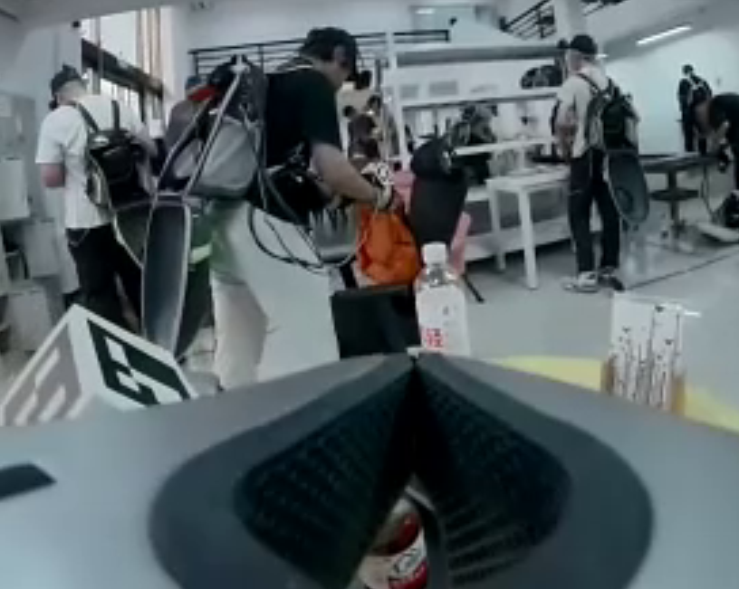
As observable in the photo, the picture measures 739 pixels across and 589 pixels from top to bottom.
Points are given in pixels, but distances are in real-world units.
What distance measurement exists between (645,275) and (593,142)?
985 mm

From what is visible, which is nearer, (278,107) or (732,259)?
(278,107)

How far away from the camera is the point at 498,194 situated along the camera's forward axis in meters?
2.992

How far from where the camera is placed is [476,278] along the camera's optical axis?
3027 millimetres

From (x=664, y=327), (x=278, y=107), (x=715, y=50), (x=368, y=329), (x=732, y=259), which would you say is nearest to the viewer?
(x=664, y=327)

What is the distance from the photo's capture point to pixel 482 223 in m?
3.171

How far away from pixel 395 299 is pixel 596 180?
1772 mm

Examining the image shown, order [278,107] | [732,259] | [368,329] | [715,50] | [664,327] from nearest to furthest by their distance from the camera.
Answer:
[664,327] → [278,107] → [368,329] → [732,259] → [715,50]

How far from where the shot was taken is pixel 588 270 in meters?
2.533

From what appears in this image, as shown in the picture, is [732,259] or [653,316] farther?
[732,259]

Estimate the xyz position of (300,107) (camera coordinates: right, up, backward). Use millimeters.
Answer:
(-197, 485, -1011)

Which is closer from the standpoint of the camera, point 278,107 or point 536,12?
point 278,107

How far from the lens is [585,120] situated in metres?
2.145

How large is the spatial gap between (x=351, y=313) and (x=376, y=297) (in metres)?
0.102

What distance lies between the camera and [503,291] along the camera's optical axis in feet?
8.933

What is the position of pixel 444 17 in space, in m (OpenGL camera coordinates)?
(0.750, 2.889, -3.599)

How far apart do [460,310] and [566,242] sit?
332.2 centimetres

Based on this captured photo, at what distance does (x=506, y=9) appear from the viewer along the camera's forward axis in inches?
137.55

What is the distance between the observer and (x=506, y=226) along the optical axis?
320.4 cm

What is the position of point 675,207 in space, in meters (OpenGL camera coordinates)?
(2.590, 0.587, -2.890)

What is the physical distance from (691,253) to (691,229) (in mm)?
646

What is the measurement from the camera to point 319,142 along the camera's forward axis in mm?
1044

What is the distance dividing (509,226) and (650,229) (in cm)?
141.9
